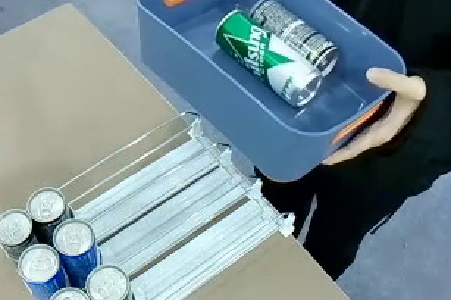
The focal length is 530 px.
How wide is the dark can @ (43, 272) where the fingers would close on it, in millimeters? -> Approximately 47 millimeters.
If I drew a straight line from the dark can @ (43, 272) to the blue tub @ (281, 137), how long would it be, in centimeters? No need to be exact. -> I'd say 32 centimeters.
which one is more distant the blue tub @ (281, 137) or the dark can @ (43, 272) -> That would be the dark can.
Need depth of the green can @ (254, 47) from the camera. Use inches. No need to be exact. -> Looks like 23 inches.
